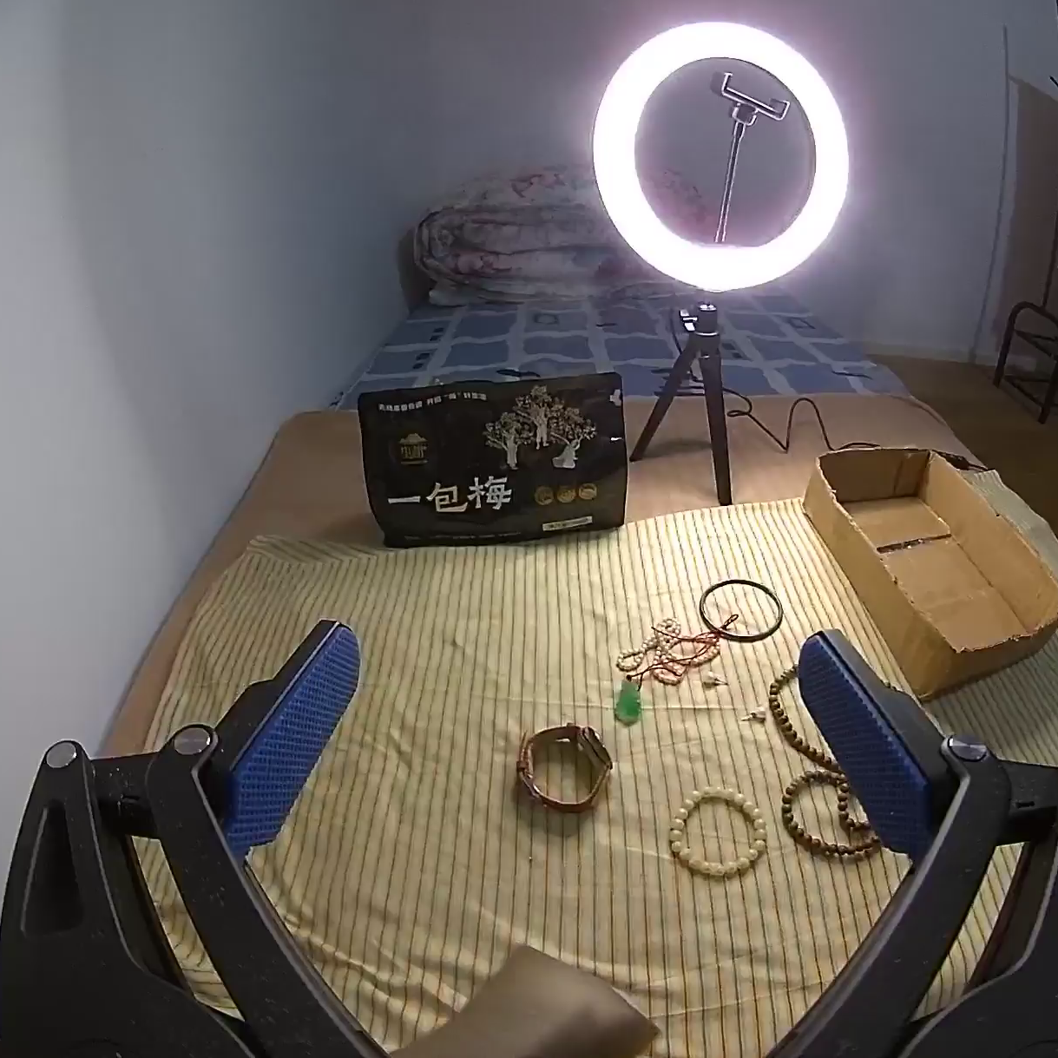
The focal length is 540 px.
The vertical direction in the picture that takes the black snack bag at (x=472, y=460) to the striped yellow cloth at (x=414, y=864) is down.
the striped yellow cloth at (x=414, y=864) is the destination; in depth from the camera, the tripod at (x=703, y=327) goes closer
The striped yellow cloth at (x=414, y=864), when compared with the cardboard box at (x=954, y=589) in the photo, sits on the left.
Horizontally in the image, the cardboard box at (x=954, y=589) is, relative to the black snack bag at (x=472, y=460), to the right.
